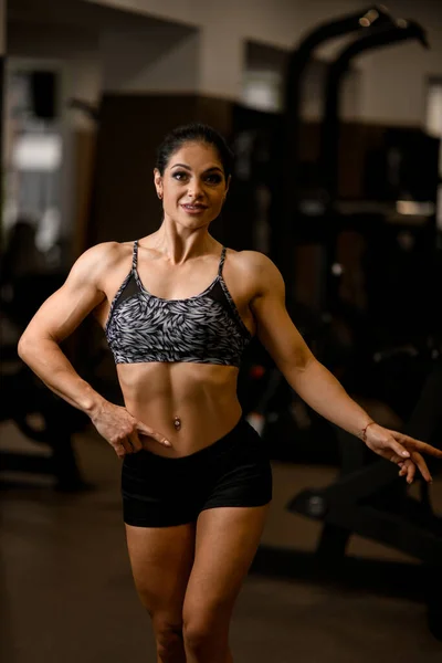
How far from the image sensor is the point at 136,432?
134 inches

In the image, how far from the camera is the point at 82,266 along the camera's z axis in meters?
3.62

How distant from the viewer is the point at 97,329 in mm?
9227

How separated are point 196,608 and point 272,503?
14.5 ft

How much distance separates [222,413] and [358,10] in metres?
10.1

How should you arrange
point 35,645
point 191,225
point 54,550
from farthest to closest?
1. point 54,550
2. point 35,645
3. point 191,225

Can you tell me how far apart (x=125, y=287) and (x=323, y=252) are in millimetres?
6617

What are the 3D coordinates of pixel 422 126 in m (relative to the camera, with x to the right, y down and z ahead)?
(1.89, -1.92, 14.88)

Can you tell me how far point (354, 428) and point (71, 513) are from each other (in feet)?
14.0

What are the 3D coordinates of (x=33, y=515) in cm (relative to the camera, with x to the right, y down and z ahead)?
(-89, 88, 758)

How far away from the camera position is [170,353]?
11.6 ft

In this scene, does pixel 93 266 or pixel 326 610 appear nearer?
pixel 93 266

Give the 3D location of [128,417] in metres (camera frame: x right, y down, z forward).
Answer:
(-0.20, 0.18, 3.39)

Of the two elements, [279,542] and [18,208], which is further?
[18,208]

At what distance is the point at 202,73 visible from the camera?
1023cm

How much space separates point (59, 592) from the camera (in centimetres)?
596

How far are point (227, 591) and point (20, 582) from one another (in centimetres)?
276

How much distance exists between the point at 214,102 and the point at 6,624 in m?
5.71

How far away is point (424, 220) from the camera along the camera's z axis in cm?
1155

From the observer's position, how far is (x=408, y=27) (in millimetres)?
8710

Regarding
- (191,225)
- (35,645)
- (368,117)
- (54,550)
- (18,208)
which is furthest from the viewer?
(18,208)

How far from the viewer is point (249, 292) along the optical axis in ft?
11.8

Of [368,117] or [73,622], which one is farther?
[368,117]
